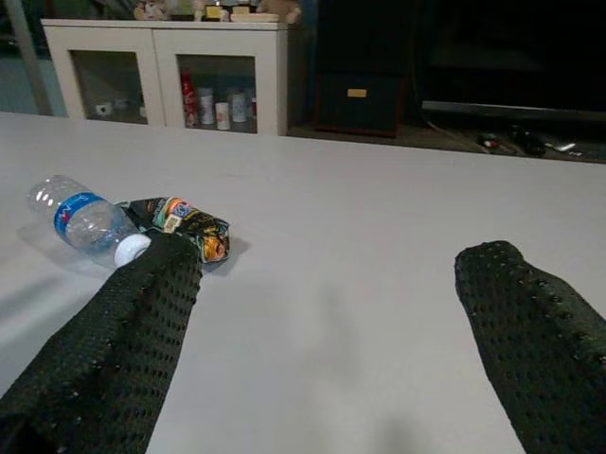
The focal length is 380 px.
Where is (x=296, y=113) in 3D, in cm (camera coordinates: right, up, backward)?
(-1.3, 33.1, -116.0)

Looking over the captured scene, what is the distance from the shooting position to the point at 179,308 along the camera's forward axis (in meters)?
0.087

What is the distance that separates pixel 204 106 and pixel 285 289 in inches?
39.26

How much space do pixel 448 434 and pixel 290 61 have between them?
1.046 meters

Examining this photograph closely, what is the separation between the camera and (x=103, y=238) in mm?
312

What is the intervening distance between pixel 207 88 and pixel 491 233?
976 mm

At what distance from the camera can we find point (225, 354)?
0.770 feet

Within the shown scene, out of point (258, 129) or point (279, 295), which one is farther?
point (258, 129)

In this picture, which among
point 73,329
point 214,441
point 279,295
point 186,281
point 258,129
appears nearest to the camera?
point 73,329

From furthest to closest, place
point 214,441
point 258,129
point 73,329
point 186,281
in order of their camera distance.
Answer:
point 258,129
point 214,441
point 186,281
point 73,329

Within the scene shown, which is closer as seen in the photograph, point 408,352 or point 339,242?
point 408,352

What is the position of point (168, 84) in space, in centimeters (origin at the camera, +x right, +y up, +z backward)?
(-38.1, 39.7, -109.3)

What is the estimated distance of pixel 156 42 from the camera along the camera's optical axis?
1040 mm

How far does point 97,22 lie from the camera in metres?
1.074

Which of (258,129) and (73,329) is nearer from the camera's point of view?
(73,329)

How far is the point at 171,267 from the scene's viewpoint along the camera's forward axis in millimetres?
81

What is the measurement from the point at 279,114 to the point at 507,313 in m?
1.040

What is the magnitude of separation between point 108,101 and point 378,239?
1216 millimetres

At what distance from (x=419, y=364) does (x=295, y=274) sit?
0.382 feet

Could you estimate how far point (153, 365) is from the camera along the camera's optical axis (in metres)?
0.073

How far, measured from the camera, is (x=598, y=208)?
423mm

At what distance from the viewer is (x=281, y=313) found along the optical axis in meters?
0.267

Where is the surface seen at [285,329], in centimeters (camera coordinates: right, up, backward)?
(-1.0, -7.1, -25.4)
